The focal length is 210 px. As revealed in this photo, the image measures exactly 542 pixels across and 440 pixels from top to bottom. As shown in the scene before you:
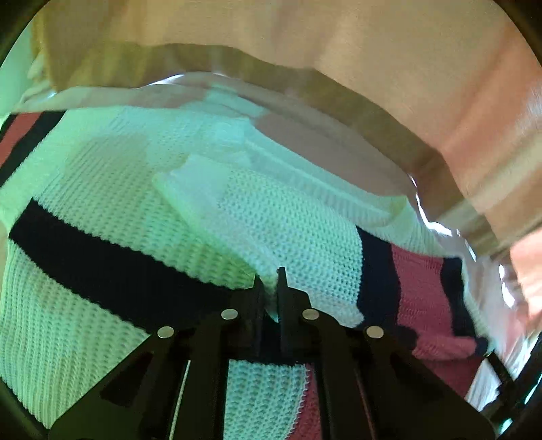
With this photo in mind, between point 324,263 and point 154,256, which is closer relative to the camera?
point 154,256

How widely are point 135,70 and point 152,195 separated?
19.7 centimetres

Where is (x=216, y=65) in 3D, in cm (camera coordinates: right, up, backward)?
(-6.4, 18.7, -19.5)

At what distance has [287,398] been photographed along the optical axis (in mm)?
90

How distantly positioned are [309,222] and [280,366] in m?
0.11

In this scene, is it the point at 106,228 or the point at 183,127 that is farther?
the point at 183,127

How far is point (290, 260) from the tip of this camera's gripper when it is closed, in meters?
0.02

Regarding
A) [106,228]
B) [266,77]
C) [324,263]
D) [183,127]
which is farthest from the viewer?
[266,77]

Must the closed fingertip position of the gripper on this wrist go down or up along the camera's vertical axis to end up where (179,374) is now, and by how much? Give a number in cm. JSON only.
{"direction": "down", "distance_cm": 2.1}

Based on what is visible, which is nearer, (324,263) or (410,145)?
(324,263)

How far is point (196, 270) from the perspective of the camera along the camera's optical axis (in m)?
0.12

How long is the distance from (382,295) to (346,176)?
13.6 cm

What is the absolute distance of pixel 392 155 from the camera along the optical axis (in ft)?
0.89

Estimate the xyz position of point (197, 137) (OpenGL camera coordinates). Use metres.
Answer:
(-0.065, 0.075, -0.170)

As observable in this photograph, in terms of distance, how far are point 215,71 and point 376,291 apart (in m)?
0.29

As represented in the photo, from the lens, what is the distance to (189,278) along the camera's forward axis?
0.375 ft

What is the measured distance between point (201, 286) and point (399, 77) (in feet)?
0.94

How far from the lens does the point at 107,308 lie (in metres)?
0.09

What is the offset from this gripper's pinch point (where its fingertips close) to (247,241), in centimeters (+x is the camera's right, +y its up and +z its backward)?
(-1.5, 2.1, -0.5)

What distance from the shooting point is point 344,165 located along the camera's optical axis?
0.23 metres

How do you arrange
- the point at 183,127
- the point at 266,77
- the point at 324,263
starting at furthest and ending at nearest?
the point at 266,77 → the point at 183,127 → the point at 324,263

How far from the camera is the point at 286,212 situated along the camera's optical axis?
0.16 meters

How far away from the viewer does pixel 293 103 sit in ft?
0.80

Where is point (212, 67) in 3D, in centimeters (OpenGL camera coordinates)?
(-7.0, 18.8, -19.9)

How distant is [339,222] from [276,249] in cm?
6.7

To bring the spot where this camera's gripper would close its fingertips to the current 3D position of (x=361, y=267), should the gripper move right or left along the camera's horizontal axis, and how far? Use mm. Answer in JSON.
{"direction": "right", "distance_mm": 75}

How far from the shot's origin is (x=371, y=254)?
165 mm
